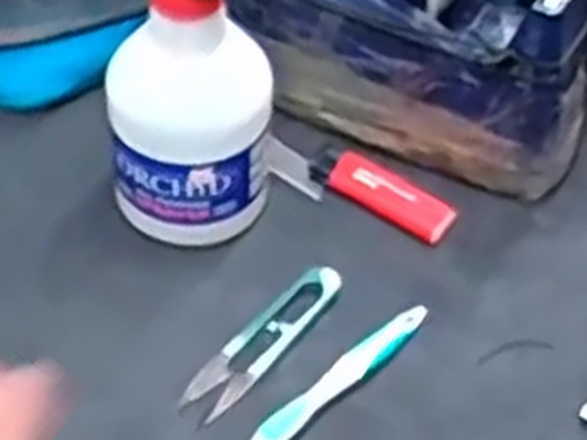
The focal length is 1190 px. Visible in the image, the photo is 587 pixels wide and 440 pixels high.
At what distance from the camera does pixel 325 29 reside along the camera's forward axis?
615mm

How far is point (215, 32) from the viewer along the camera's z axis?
0.54 meters

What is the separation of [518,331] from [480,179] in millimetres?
93

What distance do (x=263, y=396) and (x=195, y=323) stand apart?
5.3cm

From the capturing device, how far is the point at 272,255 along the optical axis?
0.61m

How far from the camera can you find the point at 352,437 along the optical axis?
0.54 metres

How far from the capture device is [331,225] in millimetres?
618

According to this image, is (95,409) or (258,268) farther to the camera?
(258,268)

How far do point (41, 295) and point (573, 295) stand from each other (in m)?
0.26

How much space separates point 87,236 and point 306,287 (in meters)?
0.12

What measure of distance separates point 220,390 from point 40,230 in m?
0.14

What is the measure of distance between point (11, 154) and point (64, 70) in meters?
0.05

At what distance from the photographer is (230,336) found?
569mm

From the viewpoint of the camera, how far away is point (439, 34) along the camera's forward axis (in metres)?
0.59

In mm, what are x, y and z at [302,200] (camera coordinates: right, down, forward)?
(5, -11, 632)

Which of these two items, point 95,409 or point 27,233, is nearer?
point 95,409

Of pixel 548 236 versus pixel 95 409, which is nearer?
pixel 95 409

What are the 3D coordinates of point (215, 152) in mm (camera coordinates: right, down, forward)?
(-36, -31, 552)

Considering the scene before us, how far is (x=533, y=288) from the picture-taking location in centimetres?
59.7

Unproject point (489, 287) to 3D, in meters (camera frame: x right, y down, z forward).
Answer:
(0.098, 0.034, 0.597)

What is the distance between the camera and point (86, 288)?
1.918ft
